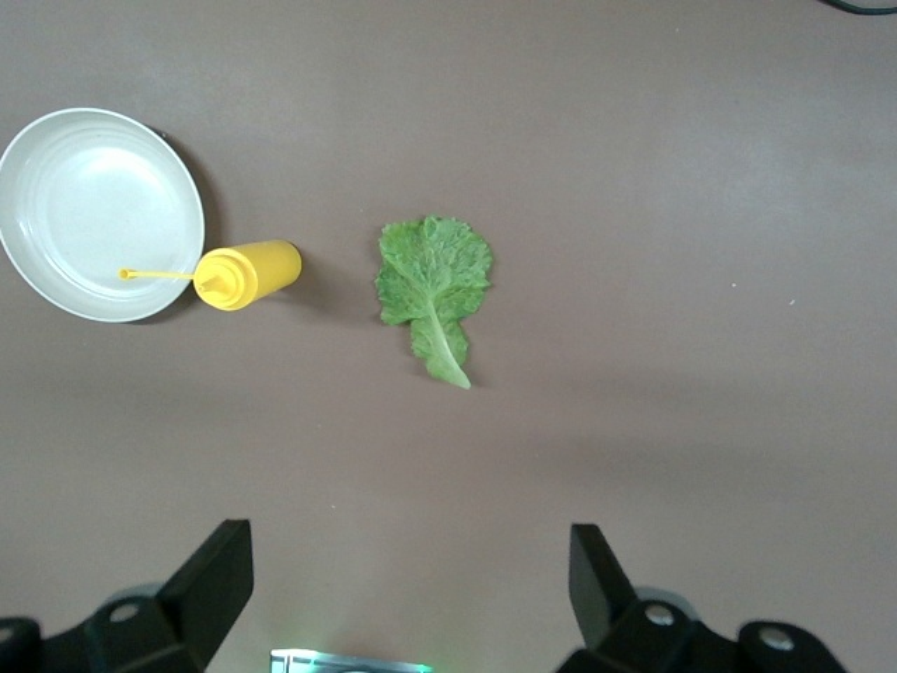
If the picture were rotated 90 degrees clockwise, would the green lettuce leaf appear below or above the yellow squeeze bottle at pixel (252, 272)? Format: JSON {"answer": "below"}
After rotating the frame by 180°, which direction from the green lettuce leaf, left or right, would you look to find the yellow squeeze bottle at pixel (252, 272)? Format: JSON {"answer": "right"}
